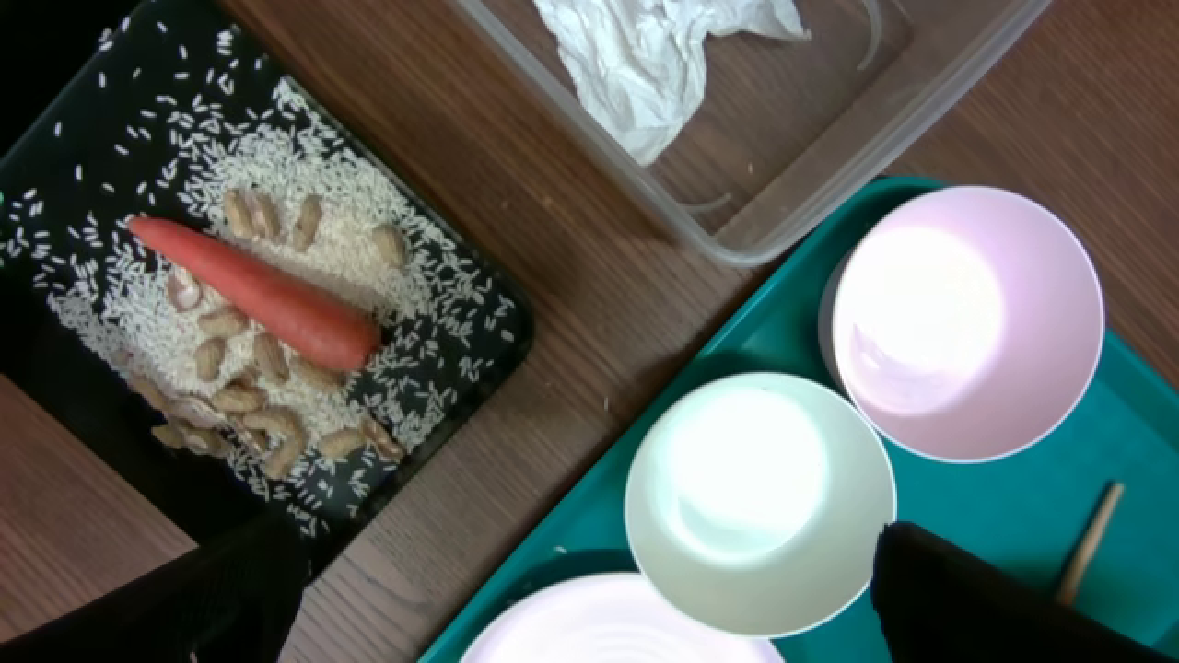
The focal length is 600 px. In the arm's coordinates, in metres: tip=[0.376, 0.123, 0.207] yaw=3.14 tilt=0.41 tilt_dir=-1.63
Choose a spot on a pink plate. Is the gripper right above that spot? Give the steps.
Pink plate: at (595, 619)
Going straight down, the gripper lands at: (578, 379)
Offset right in the picture ~ 0.009 m
Offset up in the picture ~ -0.123 m
Picture right, in the arm's axes = (cos(yaw), sin(yaw)) = (cos(3.14), sin(3.14)) = (-1.000, 0.002)
Picture up, in the arm's axes = (-sin(yaw), cos(yaw)) = (-0.002, -1.000)
Move = offset right * picture right + offset up * picture up = 0.009 * (-1.000, 0.002) + (-0.123) * (-0.002, -1.000) = (-0.009, 0.123) m
New position = tip + move = (0.376, 0.123) + (-0.009, 0.123) = (0.367, 0.246) m
Distance to move = sqrt((-0.009)**2 + 0.123**2) = 0.123 m
Lined up (within 0.02 m)? 0.123 >= 0.02, so no
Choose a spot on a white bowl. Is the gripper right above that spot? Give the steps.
White bowl: at (759, 481)
Going straight down, the gripper lands at: (578, 379)
Offset right in the picture ~ 0.090 m
Offset up in the picture ~ -0.049 m
Picture right, in the arm's axes = (cos(yaw), sin(yaw)) = (cos(3.14), sin(3.14)) = (-1.000, 0.002)
Picture up, in the arm's axes = (-sin(yaw), cos(yaw)) = (-0.002, -1.000)
Move = offset right * picture right + offset up * picture up = 0.090 * (-1.000, 0.002) + (-0.049) * (-0.002, -1.000) = (-0.090, 0.049) m
New position = tip + move = (0.376, 0.123) + (-0.090, 0.049) = (0.286, 0.172) m
Distance to move = sqrt((-0.090)**2 + 0.049**2) = 0.102 m
Lined up (within 0.02 m)? 0.102 >= 0.02, so no
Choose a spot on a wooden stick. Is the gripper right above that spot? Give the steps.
Wooden stick: at (1071, 582)
Going straight down, the gripper lands at: (578, 379)
Offset right in the picture ~ 0.258 m
Offset up in the picture ~ -0.105 m
Picture right, in the arm's axes = (cos(yaw), sin(yaw)) = (cos(3.14), sin(3.14)) = (-1.000, 0.002)
Picture up, in the arm's axes = (-sin(yaw), cos(yaw)) = (-0.002, -1.000)
Move = offset right * picture right + offset up * picture up = 0.258 * (-1.000, 0.002) + (-0.105) * (-0.002, -1.000) = (-0.258, 0.106) m
New position = tip + move = (0.376, 0.123) + (-0.258, 0.106) = (0.118, 0.229) m
Distance to move = sqrt((-0.258)**2 + 0.106**2) = 0.279 m
Lined up (within 0.02 m)? 0.279 >= 0.02, so no
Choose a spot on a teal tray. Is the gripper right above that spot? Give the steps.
Teal tray: at (1008, 507)
Going straight down, the gripper lands at: (578, 379)
Offset right in the picture ~ 0.223 m
Offset up in the picture ~ -0.065 m
Picture right, in the arm's axes = (cos(yaw), sin(yaw)) = (cos(3.14), sin(3.14)) = (-1.000, 0.002)
Picture up, in the arm's axes = (-sin(yaw), cos(yaw)) = (-0.002, -1.000)
Move = offset right * picture right + offset up * picture up = 0.223 * (-1.000, 0.002) + (-0.065) * (-0.002, -1.000) = (-0.223, 0.065) m
New position = tip + move = (0.376, 0.123) + (-0.223, 0.065) = (0.153, 0.188) m
Distance to move = sqrt((-0.223)**2 + 0.065**2) = 0.232 m
Lined up (within 0.02 m)? 0.232 >= 0.02, so no
